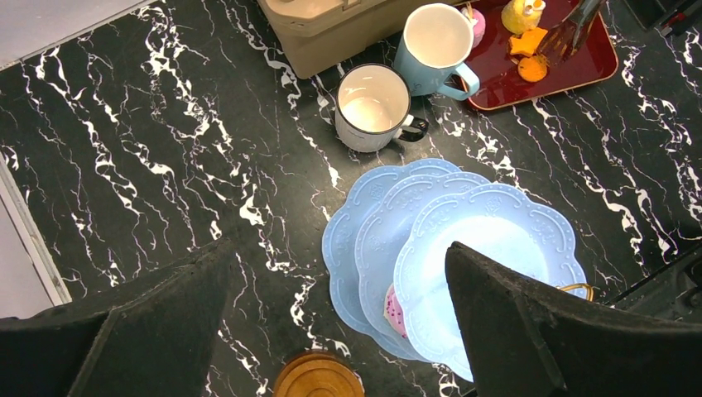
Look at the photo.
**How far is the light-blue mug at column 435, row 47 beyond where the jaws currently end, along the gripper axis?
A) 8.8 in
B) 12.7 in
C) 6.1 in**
B) 12.7 in

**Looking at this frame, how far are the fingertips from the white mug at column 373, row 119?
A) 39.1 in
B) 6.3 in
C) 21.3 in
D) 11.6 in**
D) 11.6 in

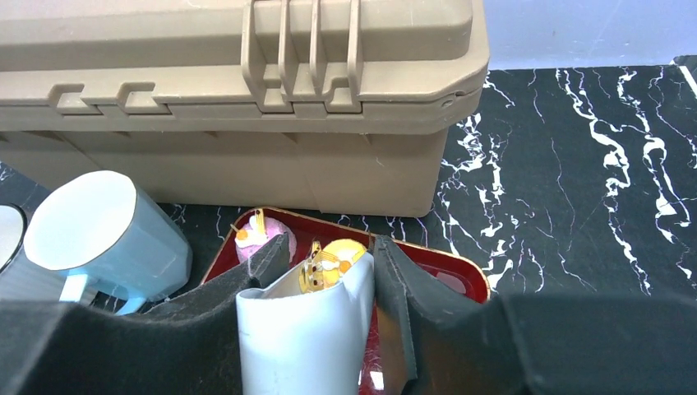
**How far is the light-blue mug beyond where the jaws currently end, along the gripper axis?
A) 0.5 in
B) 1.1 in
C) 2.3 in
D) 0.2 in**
C) 2.3 in

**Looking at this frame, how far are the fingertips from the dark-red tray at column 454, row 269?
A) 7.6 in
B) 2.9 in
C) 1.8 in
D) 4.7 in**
A) 7.6 in

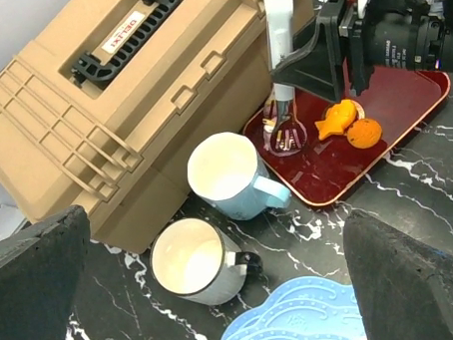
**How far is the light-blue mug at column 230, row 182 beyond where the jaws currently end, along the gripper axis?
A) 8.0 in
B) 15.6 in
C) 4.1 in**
A) 8.0 in

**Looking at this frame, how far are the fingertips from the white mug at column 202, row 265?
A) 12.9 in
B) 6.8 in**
A) 12.9 in

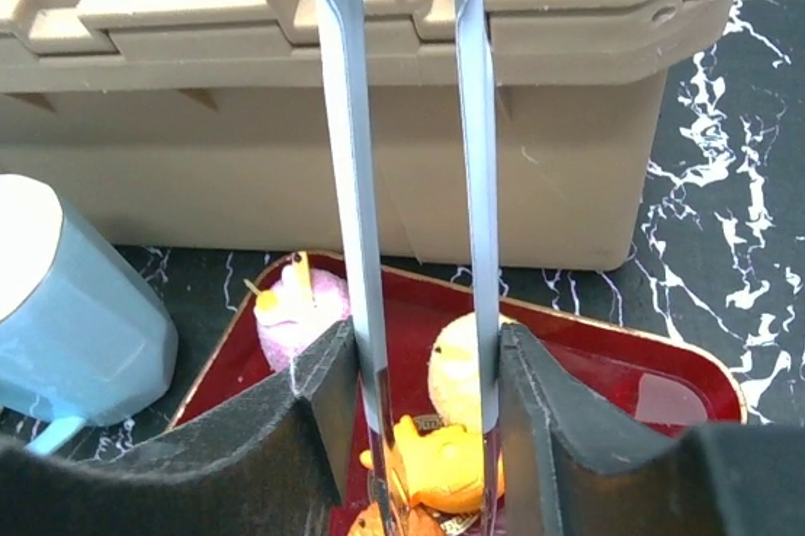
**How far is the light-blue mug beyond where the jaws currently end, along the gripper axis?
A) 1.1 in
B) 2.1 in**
B) 2.1 in

